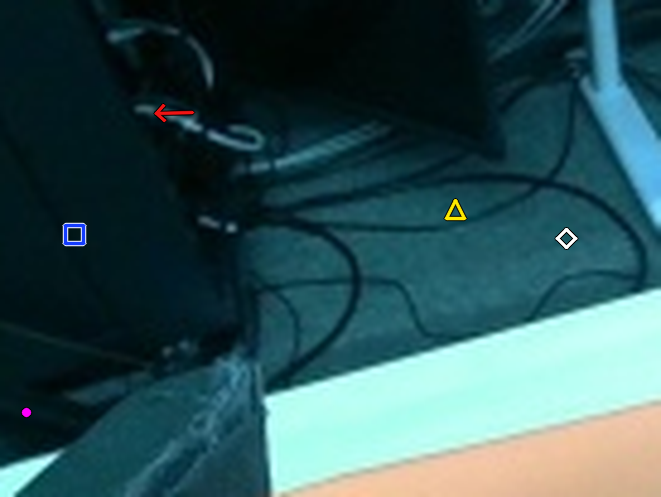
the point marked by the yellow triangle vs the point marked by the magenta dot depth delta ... 0.9 ft.
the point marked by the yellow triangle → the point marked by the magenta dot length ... 2.1 ft.
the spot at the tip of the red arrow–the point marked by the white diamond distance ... 1.8 ft.
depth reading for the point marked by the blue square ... 4.1 ft.
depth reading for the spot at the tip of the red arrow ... 4.4 ft.
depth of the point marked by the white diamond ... 4.7 ft.
